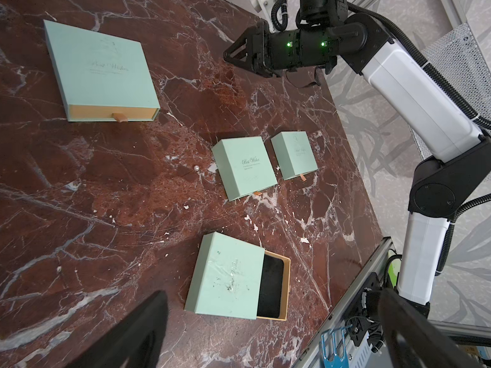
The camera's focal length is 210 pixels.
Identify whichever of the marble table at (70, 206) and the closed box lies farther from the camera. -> The closed box
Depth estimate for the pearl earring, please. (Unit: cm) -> 33.4 cm
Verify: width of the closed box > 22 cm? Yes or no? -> No
